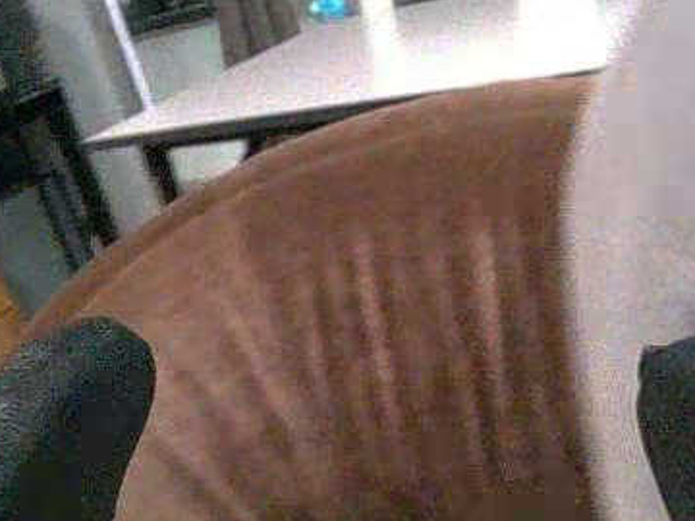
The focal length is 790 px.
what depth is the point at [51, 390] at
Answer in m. It's about 0.07 meters away.
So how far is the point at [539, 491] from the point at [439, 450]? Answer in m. That's roughly 0.09 meters.
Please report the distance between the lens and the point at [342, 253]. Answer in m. Depth: 0.66 meters.
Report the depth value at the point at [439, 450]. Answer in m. I'd estimate 0.65 meters.
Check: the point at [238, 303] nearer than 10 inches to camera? No.
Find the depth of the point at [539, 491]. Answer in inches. Maybe 25 inches.
